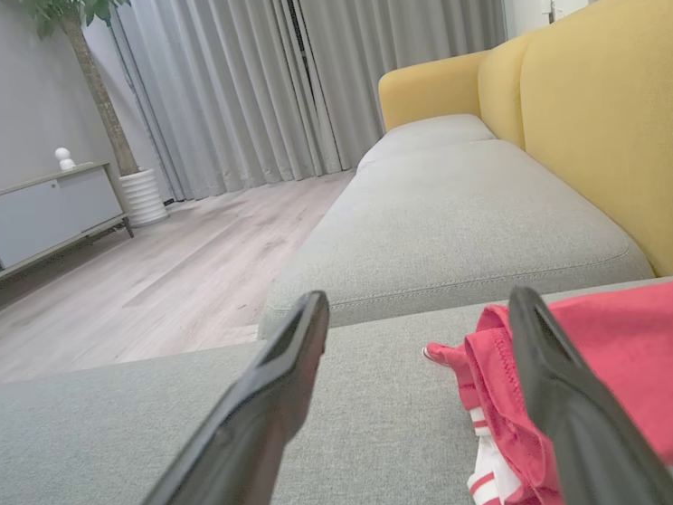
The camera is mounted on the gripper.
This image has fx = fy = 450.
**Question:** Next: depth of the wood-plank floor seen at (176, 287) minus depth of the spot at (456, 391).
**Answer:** 5.4ft more distance.

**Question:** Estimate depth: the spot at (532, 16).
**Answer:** Somewhere near 7.6ft.

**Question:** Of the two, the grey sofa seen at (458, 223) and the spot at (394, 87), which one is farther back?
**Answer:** That's the spot at (394, 87).

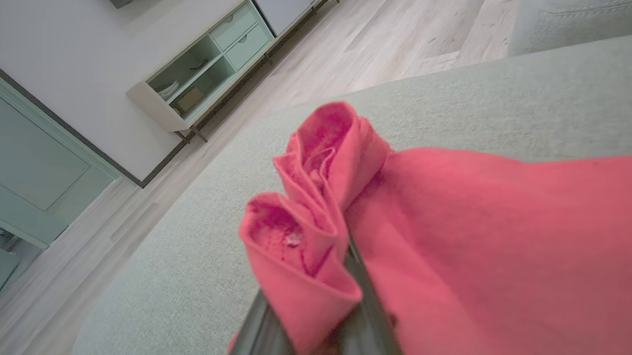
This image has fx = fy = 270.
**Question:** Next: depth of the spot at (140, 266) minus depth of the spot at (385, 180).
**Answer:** 0.7ft more distance.

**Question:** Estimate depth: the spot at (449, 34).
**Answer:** Somewhere near 3.7ft.

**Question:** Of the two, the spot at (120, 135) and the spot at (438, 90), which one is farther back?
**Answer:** That's the spot at (120, 135).

